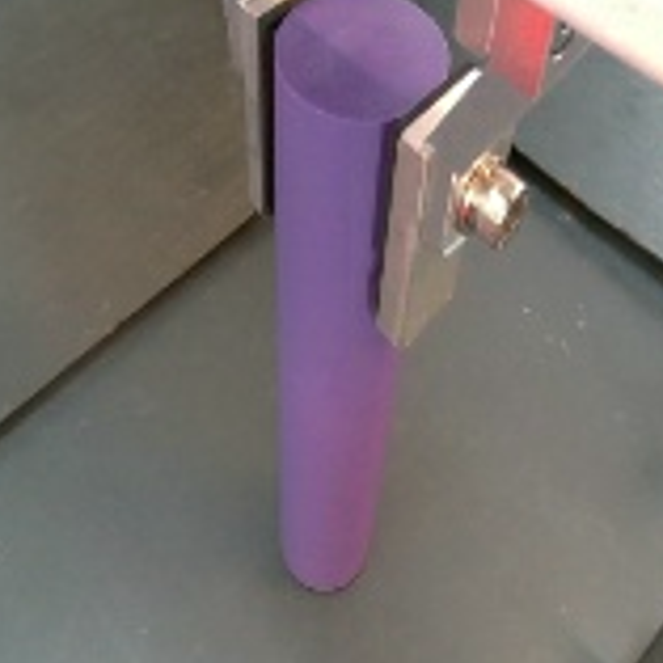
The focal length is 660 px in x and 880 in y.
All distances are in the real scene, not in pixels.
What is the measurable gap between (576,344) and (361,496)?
0.462 ft

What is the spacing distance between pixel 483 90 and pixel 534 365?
0.17 metres

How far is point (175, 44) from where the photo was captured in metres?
0.28

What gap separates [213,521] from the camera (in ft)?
0.79

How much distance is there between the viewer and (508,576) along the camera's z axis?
23.7cm

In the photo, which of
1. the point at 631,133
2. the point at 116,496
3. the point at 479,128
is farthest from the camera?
the point at 631,133

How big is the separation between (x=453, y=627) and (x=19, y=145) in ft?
0.68

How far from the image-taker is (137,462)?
0.25m

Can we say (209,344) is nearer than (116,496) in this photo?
No

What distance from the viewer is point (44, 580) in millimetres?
225

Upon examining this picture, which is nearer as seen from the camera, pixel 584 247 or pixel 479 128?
pixel 479 128

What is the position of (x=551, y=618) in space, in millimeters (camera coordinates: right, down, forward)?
(77, 76, 231)

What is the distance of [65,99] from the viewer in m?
0.26

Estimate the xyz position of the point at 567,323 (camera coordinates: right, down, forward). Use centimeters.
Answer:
(10.4, -0.3, 29.6)

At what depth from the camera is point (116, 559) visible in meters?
0.23

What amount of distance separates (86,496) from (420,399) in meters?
0.13

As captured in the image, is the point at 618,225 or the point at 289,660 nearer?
the point at 289,660

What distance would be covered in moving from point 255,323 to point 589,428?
142mm

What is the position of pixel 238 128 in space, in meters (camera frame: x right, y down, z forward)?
(-0.042, -0.068, 0.300)

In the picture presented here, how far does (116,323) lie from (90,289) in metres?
0.01

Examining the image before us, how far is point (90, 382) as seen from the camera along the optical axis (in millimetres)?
266

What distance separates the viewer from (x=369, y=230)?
0.483 ft

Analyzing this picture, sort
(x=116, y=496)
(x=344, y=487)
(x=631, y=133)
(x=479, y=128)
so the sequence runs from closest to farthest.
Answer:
(x=479, y=128) < (x=344, y=487) < (x=116, y=496) < (x=631, y=133)
